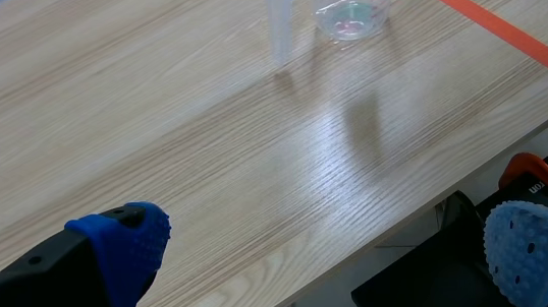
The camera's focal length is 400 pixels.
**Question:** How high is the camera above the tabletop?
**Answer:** 0.274 m

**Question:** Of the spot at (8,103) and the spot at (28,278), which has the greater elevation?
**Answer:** the spot at (28,278)

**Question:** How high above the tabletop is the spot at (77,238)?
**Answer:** 0.207 m

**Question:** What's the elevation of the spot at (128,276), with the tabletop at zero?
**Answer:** 0.190 m

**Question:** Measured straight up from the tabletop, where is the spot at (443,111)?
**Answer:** 0.000 m

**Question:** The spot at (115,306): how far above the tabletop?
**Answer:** 0.190 m

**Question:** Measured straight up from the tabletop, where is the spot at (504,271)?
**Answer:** 0.171 m

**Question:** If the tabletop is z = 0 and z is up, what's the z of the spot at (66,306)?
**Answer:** 0.205 m

